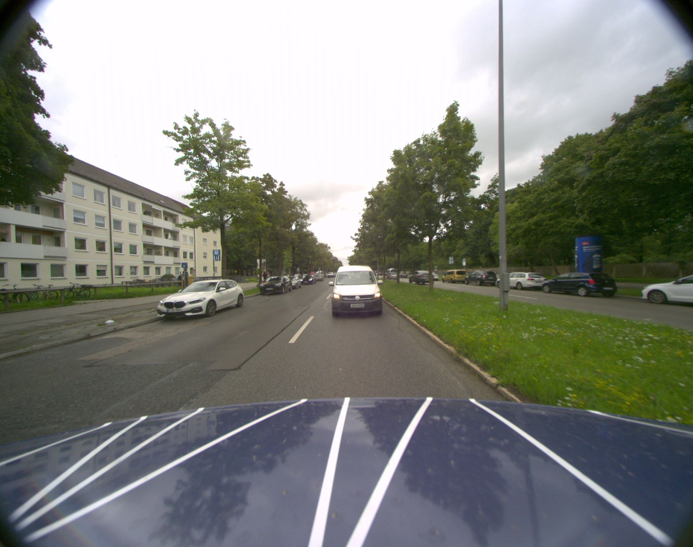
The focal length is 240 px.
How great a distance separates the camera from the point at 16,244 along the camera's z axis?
21243 millimetres

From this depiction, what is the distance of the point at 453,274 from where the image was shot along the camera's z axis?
31924mm

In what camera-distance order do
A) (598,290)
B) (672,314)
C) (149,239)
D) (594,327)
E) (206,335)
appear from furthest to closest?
(149,239)
(598,290)
(672,314)
(206,335)
(594,327)

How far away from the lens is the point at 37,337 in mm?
7036

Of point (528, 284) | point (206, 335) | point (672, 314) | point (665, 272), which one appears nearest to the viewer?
point (206, 335)

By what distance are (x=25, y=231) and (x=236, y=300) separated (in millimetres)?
27528

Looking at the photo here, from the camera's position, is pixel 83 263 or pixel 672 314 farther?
pixel 83 263

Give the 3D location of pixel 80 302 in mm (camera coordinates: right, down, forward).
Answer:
(-16197, 1603, 14770)

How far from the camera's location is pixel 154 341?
21.9 ft

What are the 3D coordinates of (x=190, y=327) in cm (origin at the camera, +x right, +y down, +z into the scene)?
(-532, 174, 820)

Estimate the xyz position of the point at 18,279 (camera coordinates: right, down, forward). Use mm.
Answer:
(-28926, 282, 21370)

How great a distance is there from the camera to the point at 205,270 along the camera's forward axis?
167 feet

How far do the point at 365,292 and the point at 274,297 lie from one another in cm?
1130

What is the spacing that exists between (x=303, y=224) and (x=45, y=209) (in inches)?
1020

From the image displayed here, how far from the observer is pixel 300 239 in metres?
34.5

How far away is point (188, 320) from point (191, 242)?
146ft

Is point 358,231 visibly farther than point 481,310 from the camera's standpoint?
Yes

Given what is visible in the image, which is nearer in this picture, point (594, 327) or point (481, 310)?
point (594, 327)

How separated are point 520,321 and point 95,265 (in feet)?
132

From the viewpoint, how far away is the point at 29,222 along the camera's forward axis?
72.5 feet

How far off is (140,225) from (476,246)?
71455 mm

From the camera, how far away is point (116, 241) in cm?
3068

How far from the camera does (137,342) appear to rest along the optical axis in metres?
6.54
